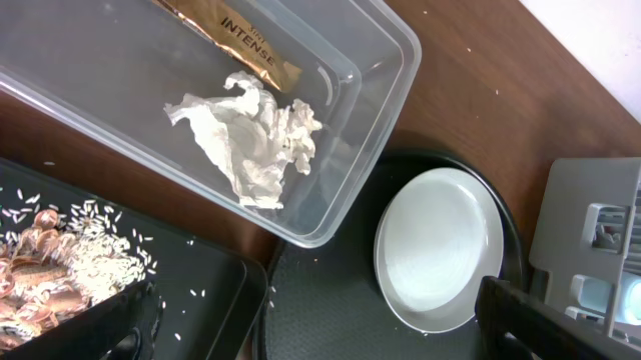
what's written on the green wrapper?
it's gold-brown, reads INTENSE
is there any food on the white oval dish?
No, the white dish is empty.
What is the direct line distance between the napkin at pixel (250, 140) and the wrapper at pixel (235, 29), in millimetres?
93 millimetres
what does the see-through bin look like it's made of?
It looks like clear plastic.
